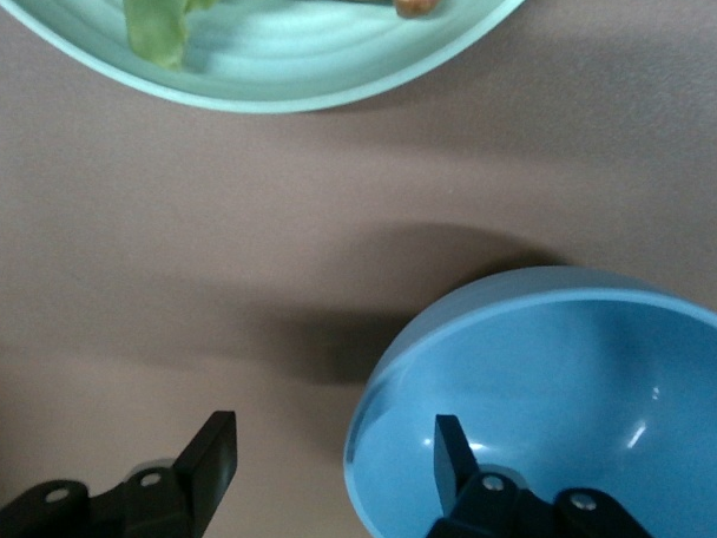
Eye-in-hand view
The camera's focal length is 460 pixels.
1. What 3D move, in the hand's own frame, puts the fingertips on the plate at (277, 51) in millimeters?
left: 15, then up: 132, then back: 16
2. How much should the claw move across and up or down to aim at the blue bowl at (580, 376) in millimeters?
right: 98, then up: 19
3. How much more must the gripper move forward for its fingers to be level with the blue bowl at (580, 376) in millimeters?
21
